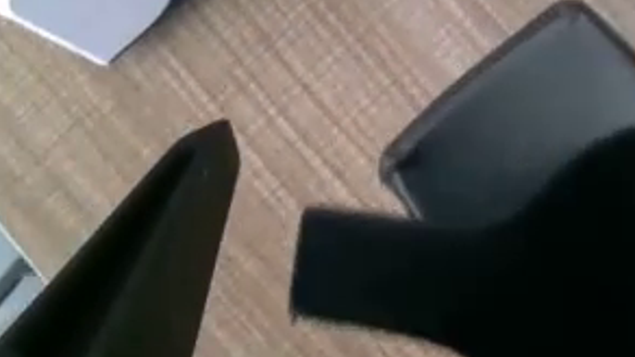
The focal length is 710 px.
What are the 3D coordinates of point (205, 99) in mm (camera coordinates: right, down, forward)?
(-30, -22, 206)

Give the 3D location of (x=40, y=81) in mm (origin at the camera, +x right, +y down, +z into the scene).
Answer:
(-77, -28, 219)

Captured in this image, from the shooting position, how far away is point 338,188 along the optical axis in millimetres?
195

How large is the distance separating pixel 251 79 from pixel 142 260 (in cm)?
11.5

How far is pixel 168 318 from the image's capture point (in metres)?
0.098

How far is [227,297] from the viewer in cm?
20.3

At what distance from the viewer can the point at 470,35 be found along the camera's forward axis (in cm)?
18.7

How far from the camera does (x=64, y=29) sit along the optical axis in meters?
0.177

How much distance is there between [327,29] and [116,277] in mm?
119

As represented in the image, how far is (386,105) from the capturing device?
0.192 meters

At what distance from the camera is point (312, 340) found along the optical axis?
7.72 inches

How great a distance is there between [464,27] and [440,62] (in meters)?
0.011

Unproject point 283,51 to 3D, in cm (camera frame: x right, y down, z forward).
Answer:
(-0.9, -3.5, 20.0)

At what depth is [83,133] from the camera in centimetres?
21.5

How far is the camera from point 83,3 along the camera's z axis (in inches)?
6.77
